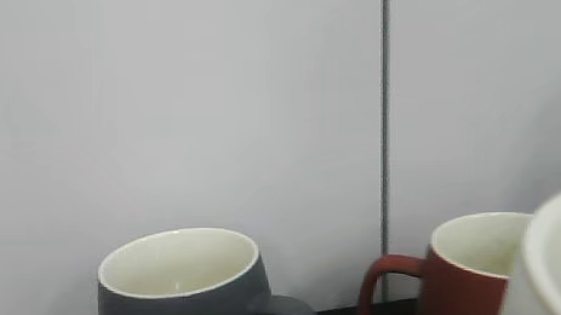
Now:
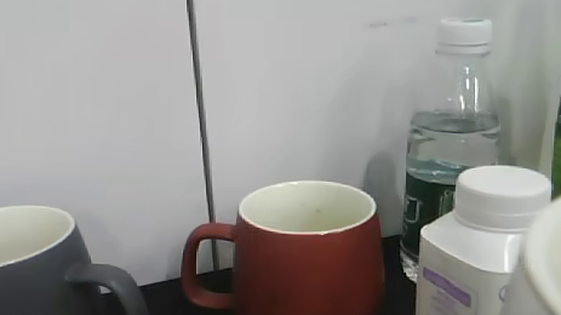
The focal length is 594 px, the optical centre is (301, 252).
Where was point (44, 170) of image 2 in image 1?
[224, 191]
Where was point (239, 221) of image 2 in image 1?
[429, 254]
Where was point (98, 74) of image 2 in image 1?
[285, 93]
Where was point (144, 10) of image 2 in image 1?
[337, 25]
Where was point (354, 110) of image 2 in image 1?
[556, 131]
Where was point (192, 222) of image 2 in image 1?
[365, 249]
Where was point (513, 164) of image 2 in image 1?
out of view
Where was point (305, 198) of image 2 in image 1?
[503, 231]
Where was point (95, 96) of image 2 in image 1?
[280, 116]
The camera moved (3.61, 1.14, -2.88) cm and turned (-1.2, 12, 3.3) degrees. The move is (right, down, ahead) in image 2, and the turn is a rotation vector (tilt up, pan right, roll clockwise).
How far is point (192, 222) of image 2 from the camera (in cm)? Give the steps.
Match in image 1: (365, 249)
Lens distortion: small
Corrected for the turn = (365, 249) rotated by (1.2, -12, -3.3) degrees = (240, 236)
Parallax in x = 240 - 192 = 48 px
Pixels from centre = 240 - 301 = -61 px
Depth = (focal length · move right - pixels from centre · move ahead) / parallax = (594 · 3.61 - (-61) · (-2.88)) / 48 = (2144.34 - 175.68) / 48 = 1968.66 / 48 = 41.0 cm
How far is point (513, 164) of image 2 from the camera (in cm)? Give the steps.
Match in image 1: out of view, so can't triangulate
Depth ≈ 51.2 cm
